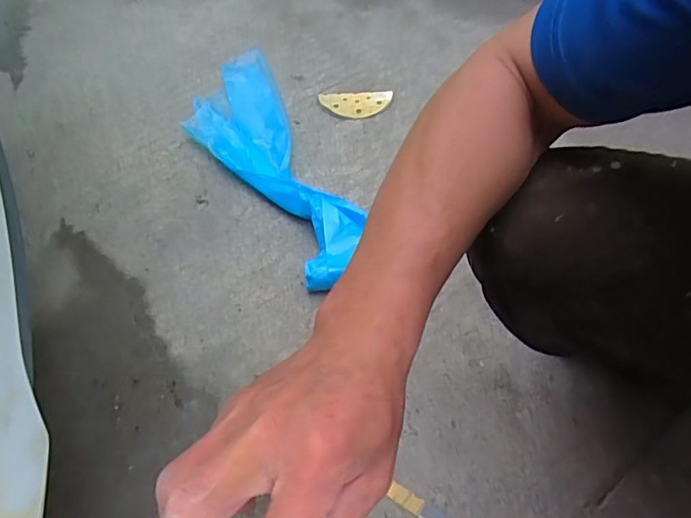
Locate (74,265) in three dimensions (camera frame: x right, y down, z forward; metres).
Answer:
(-0.392, 0.009, 0.739)

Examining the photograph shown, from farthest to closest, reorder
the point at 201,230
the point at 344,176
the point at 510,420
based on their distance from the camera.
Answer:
the point at 344,176
the point at 201,230
the point at 510,420

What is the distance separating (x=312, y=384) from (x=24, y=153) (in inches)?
35.36

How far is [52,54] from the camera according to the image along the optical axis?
110.7cm

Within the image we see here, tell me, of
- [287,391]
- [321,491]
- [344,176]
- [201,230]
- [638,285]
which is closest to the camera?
[321,491]

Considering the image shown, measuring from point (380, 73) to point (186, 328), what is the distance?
69.1cm

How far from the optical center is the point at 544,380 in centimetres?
64.3

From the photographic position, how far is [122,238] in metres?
0.790

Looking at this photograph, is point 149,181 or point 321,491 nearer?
point 321,491

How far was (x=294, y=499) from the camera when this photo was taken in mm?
207

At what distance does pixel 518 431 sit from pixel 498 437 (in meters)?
0.026

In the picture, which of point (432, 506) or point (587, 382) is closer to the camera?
point (432, 506)

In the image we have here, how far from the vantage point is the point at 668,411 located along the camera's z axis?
607 millimetres

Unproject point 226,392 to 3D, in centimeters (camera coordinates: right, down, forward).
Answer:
(-15.1, 16.9, 64.6)

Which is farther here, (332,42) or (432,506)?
(332,42)

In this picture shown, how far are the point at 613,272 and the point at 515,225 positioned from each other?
0.237ft

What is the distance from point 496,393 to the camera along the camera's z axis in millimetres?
637

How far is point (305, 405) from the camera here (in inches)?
8.79

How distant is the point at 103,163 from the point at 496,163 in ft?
2.553

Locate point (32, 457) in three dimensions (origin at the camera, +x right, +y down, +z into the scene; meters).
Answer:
(-0.195, 0.124, 0.318)

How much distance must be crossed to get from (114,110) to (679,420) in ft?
3.377

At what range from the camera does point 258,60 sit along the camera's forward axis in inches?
42.77

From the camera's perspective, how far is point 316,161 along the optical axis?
35.73 inches
